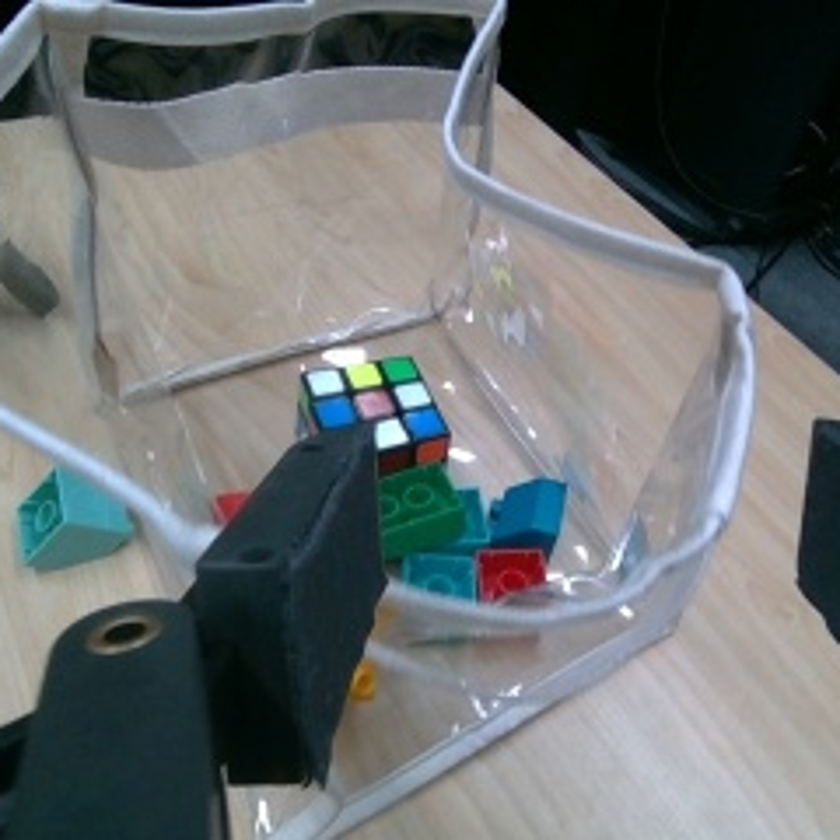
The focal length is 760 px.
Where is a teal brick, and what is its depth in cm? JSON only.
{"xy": [64, 519], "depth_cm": 31.0}
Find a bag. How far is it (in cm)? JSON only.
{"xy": [733, 404], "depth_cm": 19.2}
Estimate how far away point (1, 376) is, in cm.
38.9
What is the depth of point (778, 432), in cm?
47.5
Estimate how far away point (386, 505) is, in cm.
33.4
